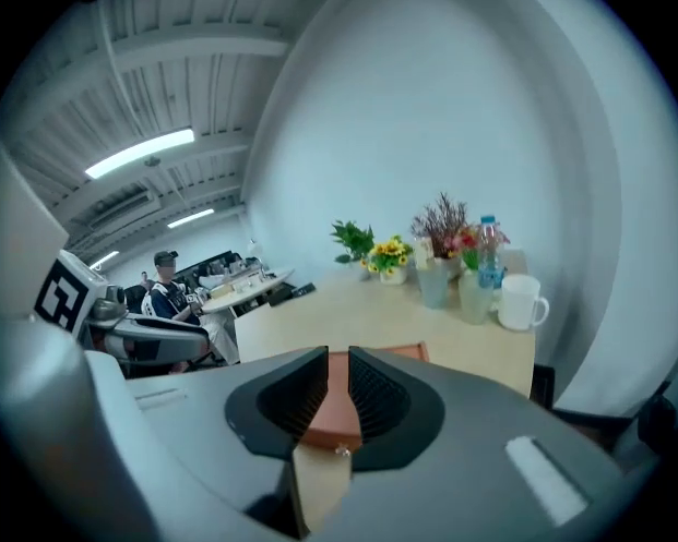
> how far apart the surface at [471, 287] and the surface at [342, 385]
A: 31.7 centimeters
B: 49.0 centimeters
A: 31.7 centimeters
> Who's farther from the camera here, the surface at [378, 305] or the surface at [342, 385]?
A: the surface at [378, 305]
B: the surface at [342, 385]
A: the surface at [378, 305]
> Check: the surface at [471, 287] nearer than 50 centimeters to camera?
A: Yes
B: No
A: Yes
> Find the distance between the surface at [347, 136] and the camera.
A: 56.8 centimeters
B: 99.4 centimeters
B: 99.4 centimeters
